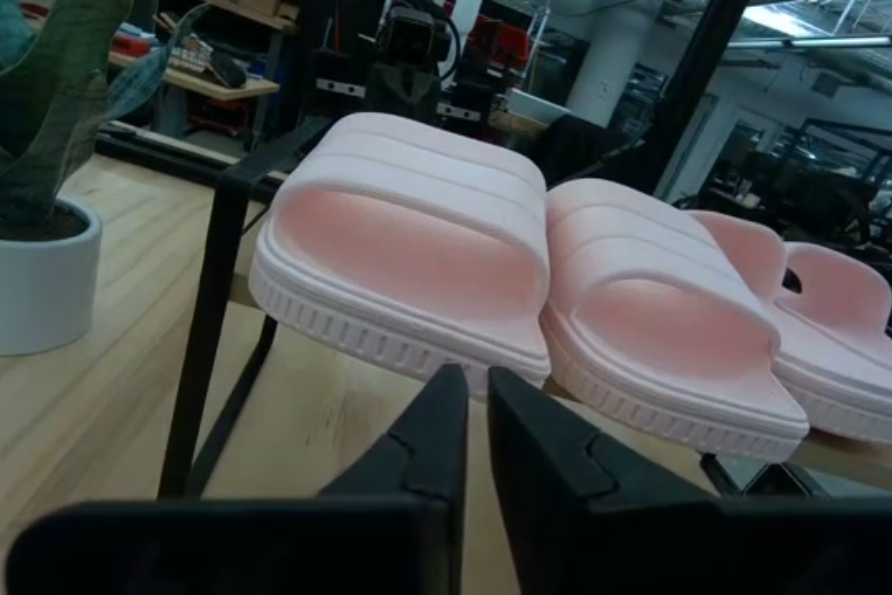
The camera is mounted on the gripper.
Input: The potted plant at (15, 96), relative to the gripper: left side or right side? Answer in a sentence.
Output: To line up with the potted plant at (15, 96), the gripper must shift left.
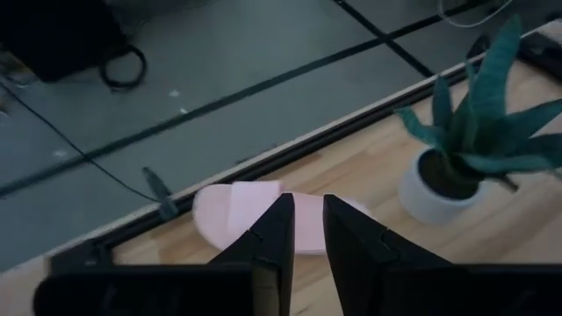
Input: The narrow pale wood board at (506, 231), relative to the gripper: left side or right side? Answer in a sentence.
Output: To line up with the narrow pale wood board at (506, 231), the gripper must shift right.
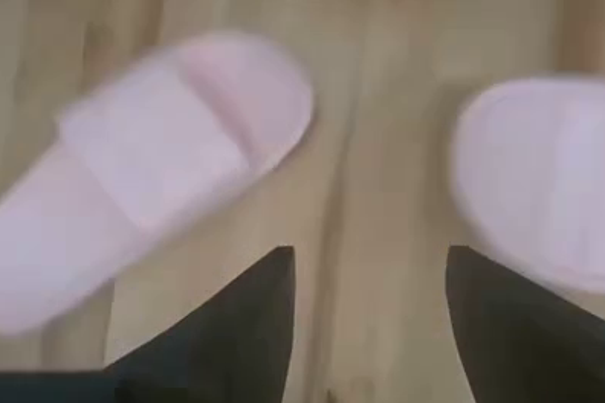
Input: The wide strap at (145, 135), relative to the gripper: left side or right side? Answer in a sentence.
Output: To line up with the wide strap at (145, 135), the gripper must shift left.
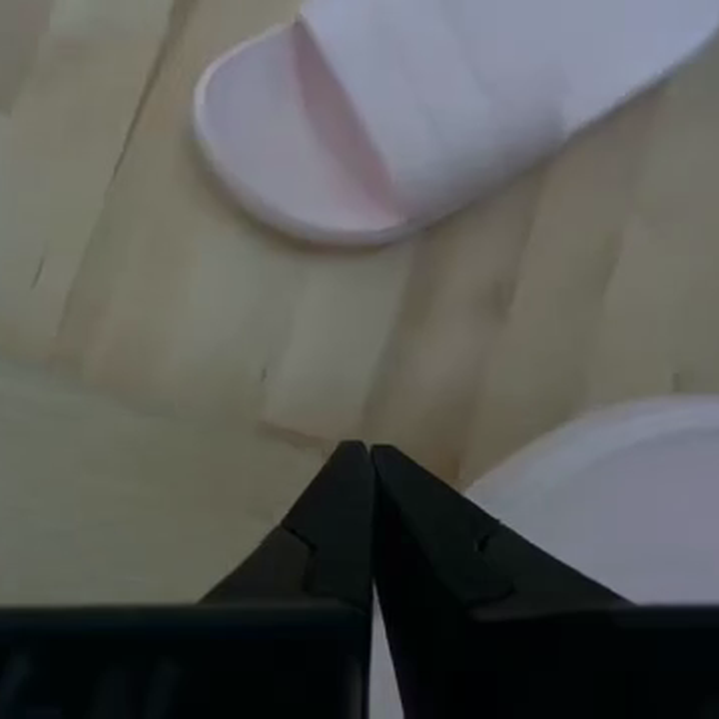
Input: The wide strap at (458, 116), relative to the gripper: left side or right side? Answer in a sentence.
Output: To line up with the wide strap at (458, 116), the gripper must shift right.
